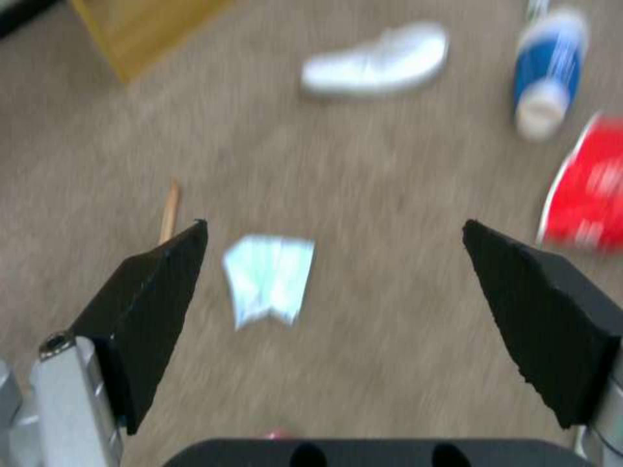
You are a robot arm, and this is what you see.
**I need to know which of the surface at (186, 116) and the surface at (546, 52) is farther from the camera.**
surface at (186, 116)

**From this vantage point, how far off is the surface at (167, 403), in centimeters? Digits only.**
42.0

**I'd like the distance from the camera to the surface at (263, 285). (Unit: centimeters) Digits only.**
45.5

**Give me the depth of the surface at (393, 279). (Unit: centimeters) Digits only.**
43.4

